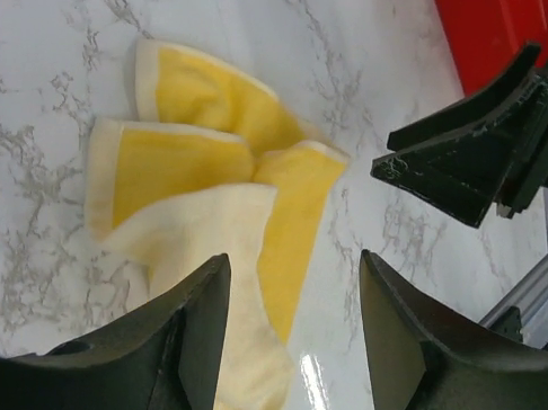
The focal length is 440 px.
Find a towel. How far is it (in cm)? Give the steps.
Location: (219, 172)
Edge pixels: (86, 210), (307, 266)
Span in the image = √((307 - 86)² + (266 - 210)²) = 228 px
Physical span ≈ 17.1 cm
Depth = focal length · physical span / span in the image = 440 · 17.1 / 228 = 33.0 cm
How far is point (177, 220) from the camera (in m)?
0.235
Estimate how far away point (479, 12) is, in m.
0.451
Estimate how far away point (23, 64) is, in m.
0.243
